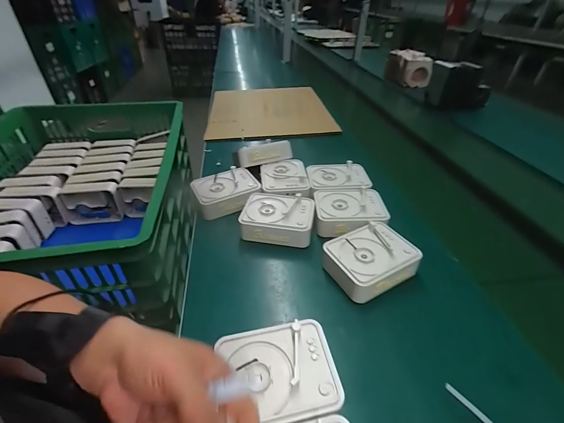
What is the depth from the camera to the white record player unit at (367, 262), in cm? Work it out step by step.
Edge pixels: (334, 280), (406, 239)
Real size parallel to the image plane ~ 13.1 cm
Size in the image = sqrt((406 - 334)**2 + (280 - 239)**2) = 83 px
Focal length ~ 280 px
Depth = focal length * real size / size in the image = 280 * 13.1 / 83 = 44.2 cm
